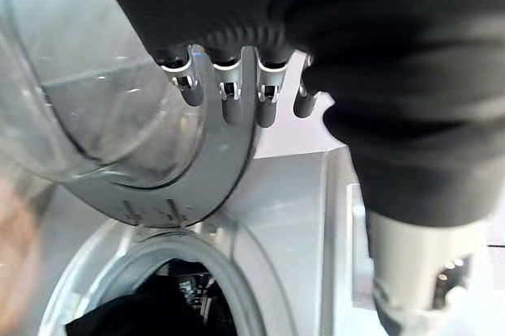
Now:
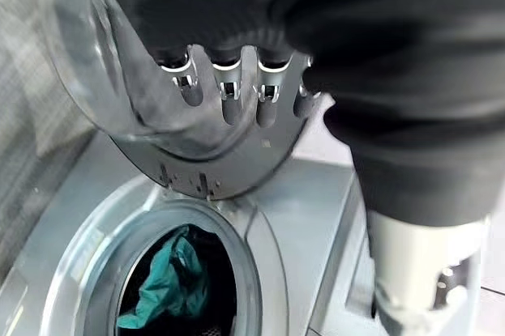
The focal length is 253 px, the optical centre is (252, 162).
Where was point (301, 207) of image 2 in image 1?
[282, 209]
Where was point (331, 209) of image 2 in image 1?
[312, 202]
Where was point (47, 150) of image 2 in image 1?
[4, 219]
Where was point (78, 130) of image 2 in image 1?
[35, 190]
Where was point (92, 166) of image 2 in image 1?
[57, 224]
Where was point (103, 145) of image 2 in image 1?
[65, 198]
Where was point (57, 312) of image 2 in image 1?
out of view
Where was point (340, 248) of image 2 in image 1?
[332, 241]
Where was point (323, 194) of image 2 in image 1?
[301, 189]
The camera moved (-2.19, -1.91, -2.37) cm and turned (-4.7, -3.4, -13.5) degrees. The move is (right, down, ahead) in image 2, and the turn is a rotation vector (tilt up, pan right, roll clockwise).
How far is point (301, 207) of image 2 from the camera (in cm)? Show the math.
In image 1: (282, 209)
Lens distortion: small
Without the rotation = (282, 209) rotated by (4.7, 3.4, 13.5) degrees = (287, 196)
Disparity in x = 287 - 301 = -14 px
Pixels from centre = 287 - 252 = 35 px
Depth = (focal length × move right - pixels from centre × move ahead) / disparity = (253 × (-2.19) - 35 × (-2.37)) / (-14) = (-554.07 - (-82.95)) / (-14) = -471.12 / (-14) = 33.7 cm
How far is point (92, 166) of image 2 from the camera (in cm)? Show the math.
In image 1: (57, 224)
Lens distortion: small
Without the rotation = (57, 224) rotated by (4.7, 3.4, 13.5) degrees = (75, 158)
Disparity in x = 75 - 92 = -17 px
Pixels from centre = 75 - 252 = -177 px
Depth = (focal length × move right - pixels from centre × move ahead) / disparity = (253 × (-2.19) - (-177) × (-2.37)) / (-17) = (-554.07 - 419.49) / (-17) = -973.56 / (-17) = 57.3 cm
